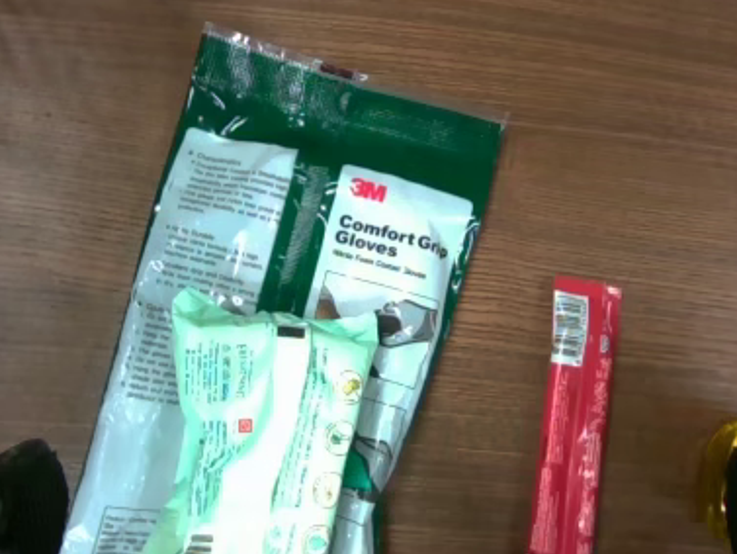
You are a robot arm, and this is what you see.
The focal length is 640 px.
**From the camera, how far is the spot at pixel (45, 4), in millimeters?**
approx. 284 mm

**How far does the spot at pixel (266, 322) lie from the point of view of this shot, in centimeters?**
approx. 24.4 cm

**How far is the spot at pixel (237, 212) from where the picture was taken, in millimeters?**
approx. 269 mm

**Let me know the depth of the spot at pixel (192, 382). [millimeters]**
approx. 239 mm

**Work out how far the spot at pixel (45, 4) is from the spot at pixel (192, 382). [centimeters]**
approx. 18.5 cm

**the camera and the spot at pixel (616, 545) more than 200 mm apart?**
yes

